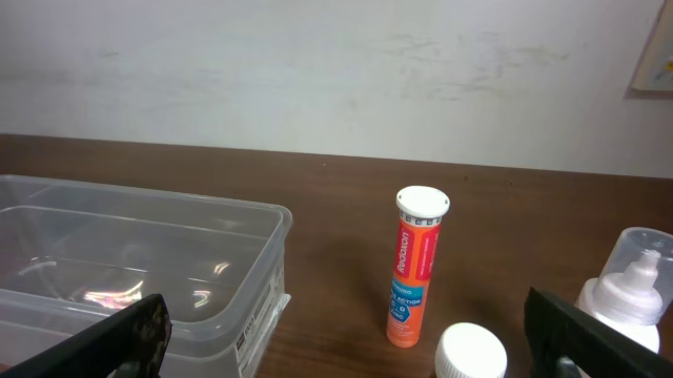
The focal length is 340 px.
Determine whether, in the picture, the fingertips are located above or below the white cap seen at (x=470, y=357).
Above.
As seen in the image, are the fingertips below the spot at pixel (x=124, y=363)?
No.
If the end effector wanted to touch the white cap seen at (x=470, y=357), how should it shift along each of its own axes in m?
Right by 0.06 m, down by 0.06 m, forward by 0.03 m.
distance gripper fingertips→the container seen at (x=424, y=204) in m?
Around 0.14 m.
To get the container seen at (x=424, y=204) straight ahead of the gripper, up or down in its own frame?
Down.
